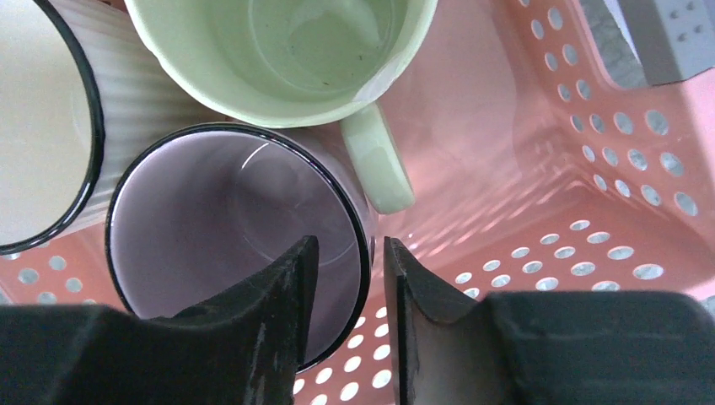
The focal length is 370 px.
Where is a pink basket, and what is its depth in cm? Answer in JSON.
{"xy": [564, 206], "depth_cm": 18.6}
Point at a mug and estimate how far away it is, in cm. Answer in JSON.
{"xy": [289, 63], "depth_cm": 17.6}
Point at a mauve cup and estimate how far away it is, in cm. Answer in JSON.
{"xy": [232, 189], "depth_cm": 19.0}
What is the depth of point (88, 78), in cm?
10.0
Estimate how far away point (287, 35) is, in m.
0.175
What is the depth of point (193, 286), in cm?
15.0
